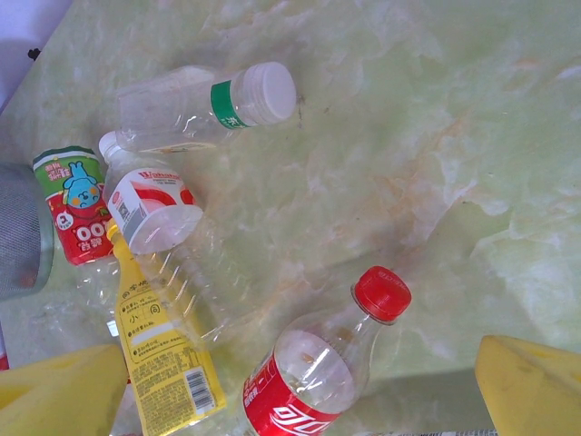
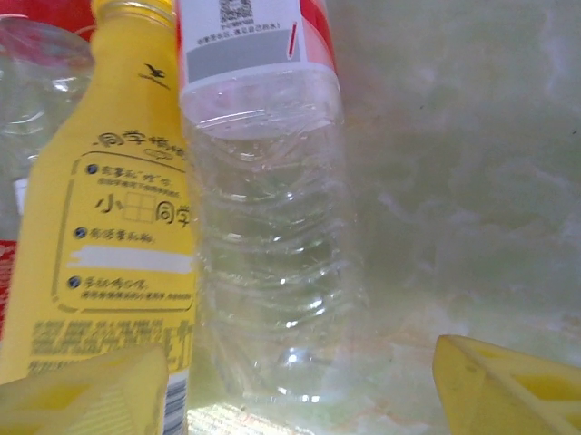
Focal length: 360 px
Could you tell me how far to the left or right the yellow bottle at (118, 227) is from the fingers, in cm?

6.0 centimeters to the left

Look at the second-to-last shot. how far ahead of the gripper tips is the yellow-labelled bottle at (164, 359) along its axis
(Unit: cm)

13.8 centimeters

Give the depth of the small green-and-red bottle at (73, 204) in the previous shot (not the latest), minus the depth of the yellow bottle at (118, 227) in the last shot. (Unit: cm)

24.7 centimeters

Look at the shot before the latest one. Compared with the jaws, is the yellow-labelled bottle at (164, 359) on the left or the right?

left

